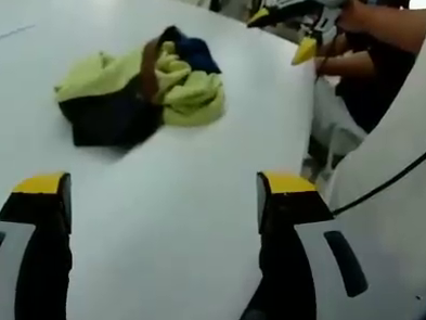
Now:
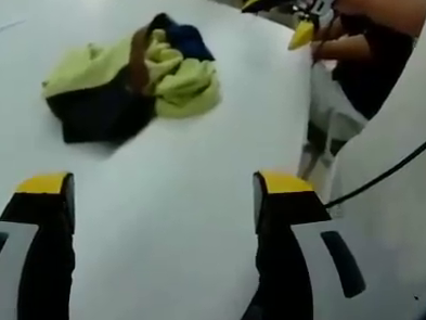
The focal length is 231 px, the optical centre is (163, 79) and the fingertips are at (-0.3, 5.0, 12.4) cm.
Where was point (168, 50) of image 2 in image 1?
[177, 61]
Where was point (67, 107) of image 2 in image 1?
[80, 113]
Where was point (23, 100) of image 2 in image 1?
[33, 103]
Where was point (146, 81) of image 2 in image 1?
[156, 91]
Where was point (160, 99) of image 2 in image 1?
[168, 108]
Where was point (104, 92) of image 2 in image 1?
[115, 99]
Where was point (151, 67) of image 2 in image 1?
[160, 77]
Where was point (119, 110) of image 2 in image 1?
[129, 117]
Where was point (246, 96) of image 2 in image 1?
[250, 108]
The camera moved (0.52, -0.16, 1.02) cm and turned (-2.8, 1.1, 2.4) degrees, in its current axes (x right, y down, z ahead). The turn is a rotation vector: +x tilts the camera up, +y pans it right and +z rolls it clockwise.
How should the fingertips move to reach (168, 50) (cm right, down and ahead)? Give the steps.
Same point in image 1: (177, 61)
Lens distortion: small
Corrected for the turn = (177, 61) rotated by (2.8, -1.1, -2.4) degrees = (172, 49)
Parallax in x = 172 - 168 = 4 px, too small to triangulate
Depth ≈ 29.1 cm
Right of the camera = (x - centre x) * depth / focal length = (168 - 163) * 29.1 / 231 = 0.6 cm
Down from the camera = (y - centre y) * depth / focal length = (50 - 79) * 29.1 / 231 = -3.7 cm
From the fingertips = (right, down, depth) - fingertips = (0.6, -3.7, 29.1) - (-0.3, 5.0, 12.4) = (0.9, -8.7, 16.7) cm
Is that point where the fingertips would close? no
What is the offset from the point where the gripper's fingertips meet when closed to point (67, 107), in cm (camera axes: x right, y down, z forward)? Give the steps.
Same point in image 1: (80, 113)
Lens distortion: small
Corrected for the turn = (80, 113) rotated by (2.8, -1.1, -2.4) degrees = (77, 105)
Parallax in x = 77 - 67 = 10 px
Pixels from centre = 77 - 163 = -86 px
Depth = (focal length * move right - pixels from centre * move ahead) / parallax = (231 * 0.52 - (-86) * 1.02) / 10 = (120.12 - (-87.72)) / 10 = 207.84 / 10 = 20.8 cm
Right of the camera ≈ -9.2 cm
Down from the camera ≈ 2.7 cm
From the fingertips = (right, down, depth) - fingertips = (-9.2, 2.7, 20.8) - (-0.3, 5.0, 12.4) = (-8.9, -2.3, 8.4) cm
Is that point where the fingertips would close? no
